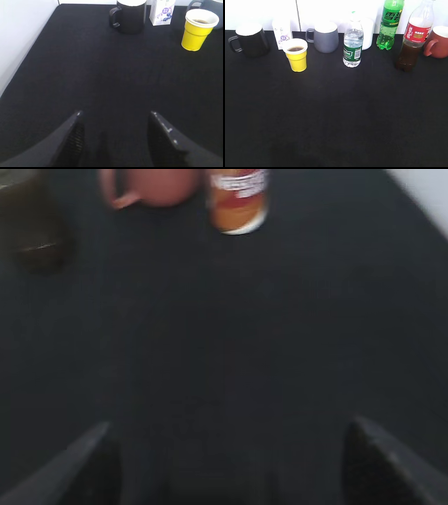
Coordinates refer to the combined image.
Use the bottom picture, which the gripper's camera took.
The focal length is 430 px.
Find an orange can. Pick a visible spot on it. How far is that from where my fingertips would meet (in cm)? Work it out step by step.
Where the fingertips would meet: at (233, 453), depth ≈ 12.1 cm
Orange can: at (238, 199), depth ≈ 39.7 cm
Ahead = object depth - fingertip depth = 39.7 - 12.1 = 27.6 cm
Right of the fingertips ≈ 0.2 cm
Down from the fingertips ≈ -17.7 cm
Total distance = √(ahead² + right² + down²) = √(27.6² + 0.2² + (-17.7)²) = 32.8 cm
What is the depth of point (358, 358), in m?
0.333
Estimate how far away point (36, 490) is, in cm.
8.5
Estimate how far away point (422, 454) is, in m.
0.287
